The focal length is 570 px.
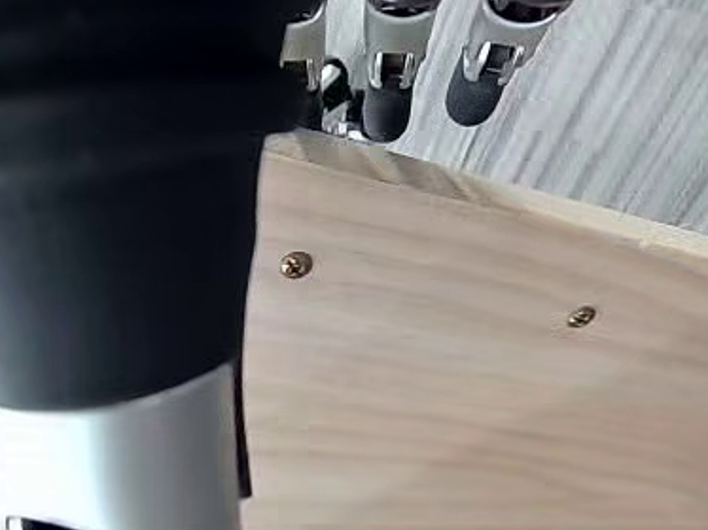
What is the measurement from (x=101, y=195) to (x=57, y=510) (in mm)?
37

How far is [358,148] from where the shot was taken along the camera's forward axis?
0.456 ft

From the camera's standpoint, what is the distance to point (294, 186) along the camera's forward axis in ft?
0.40

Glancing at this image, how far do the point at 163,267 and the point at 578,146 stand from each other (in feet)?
3.62

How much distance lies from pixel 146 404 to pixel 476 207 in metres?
0.12

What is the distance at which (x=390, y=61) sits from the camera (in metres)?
0.18

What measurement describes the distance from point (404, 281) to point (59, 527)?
10.2cm

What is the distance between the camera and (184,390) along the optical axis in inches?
2.37

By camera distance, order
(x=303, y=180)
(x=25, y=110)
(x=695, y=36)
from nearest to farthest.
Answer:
1. (x=25, y=110)
2. (x=303, y=180)
3. (x=695, y=36)

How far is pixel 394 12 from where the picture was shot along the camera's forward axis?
15.5cm

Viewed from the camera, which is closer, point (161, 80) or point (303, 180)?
point (161, 80)

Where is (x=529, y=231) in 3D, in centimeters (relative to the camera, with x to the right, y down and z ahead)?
(4.4, -0.8, 14.9)

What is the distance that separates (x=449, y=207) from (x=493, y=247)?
0.02 metres

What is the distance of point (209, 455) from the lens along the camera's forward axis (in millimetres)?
66

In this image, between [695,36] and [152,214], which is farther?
[695,36]

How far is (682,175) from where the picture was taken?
0.88 meters

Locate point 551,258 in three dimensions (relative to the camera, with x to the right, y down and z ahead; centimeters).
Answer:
(4.5, -0.1, 13.8)

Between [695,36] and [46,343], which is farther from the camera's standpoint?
[695,36]

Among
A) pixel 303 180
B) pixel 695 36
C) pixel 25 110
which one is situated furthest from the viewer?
pixel 695 36

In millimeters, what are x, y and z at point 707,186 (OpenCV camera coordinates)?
(482, -108, 841)

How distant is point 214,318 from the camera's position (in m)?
0.06

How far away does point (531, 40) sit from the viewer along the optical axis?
18.1 centimetres
